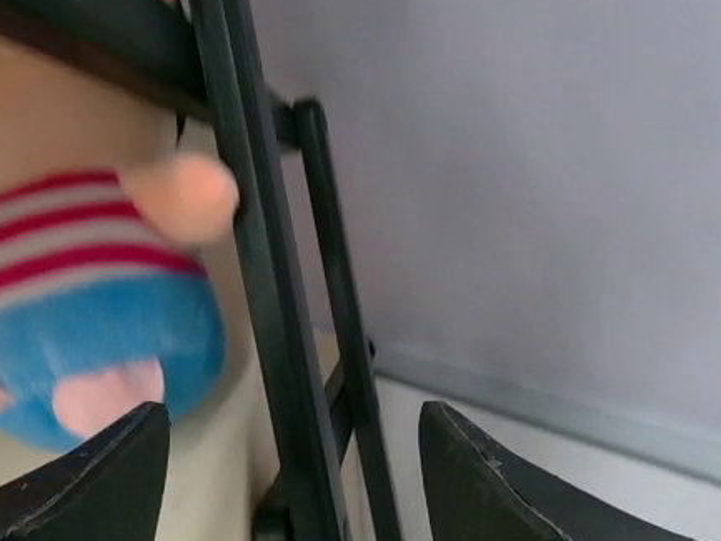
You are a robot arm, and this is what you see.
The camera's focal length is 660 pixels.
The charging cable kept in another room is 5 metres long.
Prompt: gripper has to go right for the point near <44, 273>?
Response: no

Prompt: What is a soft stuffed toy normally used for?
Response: It is normally used for play, cuddling or decoration.

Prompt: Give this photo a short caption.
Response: Gripper approaching a dark frame beside a plush toy

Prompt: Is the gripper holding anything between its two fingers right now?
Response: No, it isn't.

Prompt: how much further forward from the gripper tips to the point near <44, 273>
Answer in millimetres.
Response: 40 mm

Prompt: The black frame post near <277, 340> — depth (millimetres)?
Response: 173 mm

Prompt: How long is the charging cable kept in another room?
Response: The charging cable is 5 metres long.

